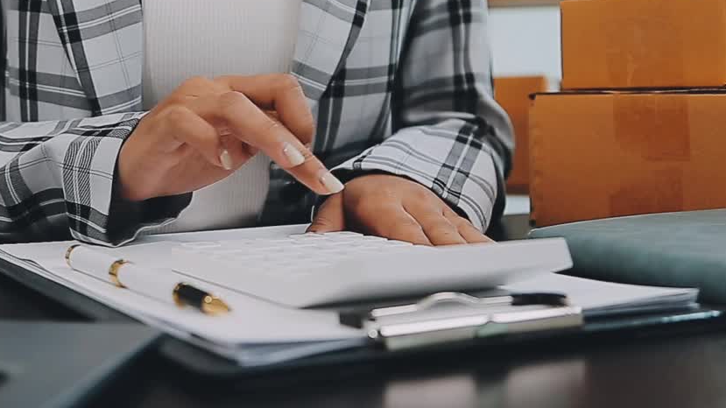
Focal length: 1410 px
### From this vantage point, how far off is the ballpoint pen near [143, 279] (meters)? Answer in JSON.
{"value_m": 0.667}

### If I'm looking through this camera, how far away is the clipboard near [384, 351] (meters)? Answer in JSON.
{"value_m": 0.569}

### Distance, the clipboard near [384, 351] to the ballpoint pen near [143, 279] (meters)? Answer in JSON.
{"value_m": 0.141}

### How far is the surface at [576, 72] away from the surface at [319, 87] (meters)? Answer in JSON.
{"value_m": 0.202}

### Which of the surface at [576, 72] or the surface at [82, 213] is the shorter distance from the camera? Answer in JSON.
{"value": "surface at [82, 213]"}

### Distance from camera to the surface at [702, 67]: does it exceed 2 m? Answer in JSON.
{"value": false}

### Quick one: depth of the surface at [319, 87] (meters)? Answer in JSON.
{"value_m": 1.142}

### Any idea how far the surface at [82, 213] is from the surface at [702, 67] (meters)? Answer in JSON.
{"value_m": 0.454}

